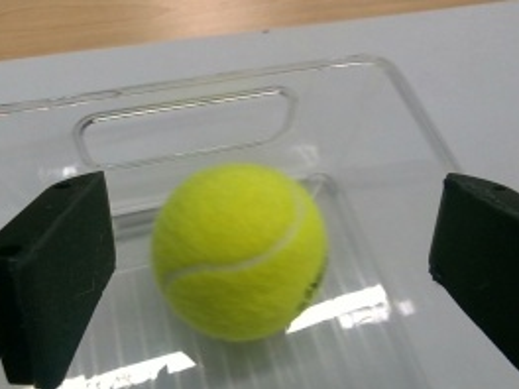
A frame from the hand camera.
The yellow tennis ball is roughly 6.0cm across.
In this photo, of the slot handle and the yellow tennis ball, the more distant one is the slot handle.
